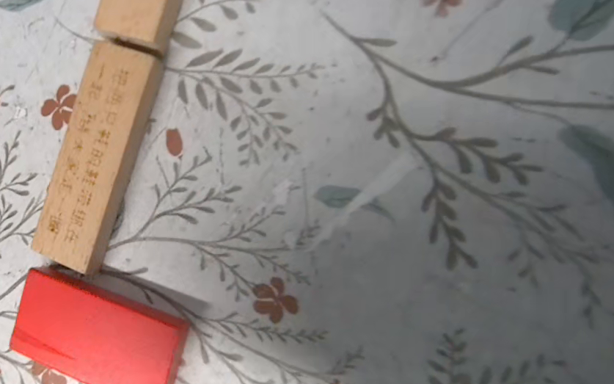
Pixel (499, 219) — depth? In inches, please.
6.9 inches

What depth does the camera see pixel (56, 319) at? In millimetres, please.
155 millimetres

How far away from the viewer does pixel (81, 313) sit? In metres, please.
0.155 metres

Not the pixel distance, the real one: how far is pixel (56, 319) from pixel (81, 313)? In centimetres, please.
1.0 centimetres

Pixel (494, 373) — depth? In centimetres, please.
16.9 centimetres

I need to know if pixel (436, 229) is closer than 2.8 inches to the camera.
no

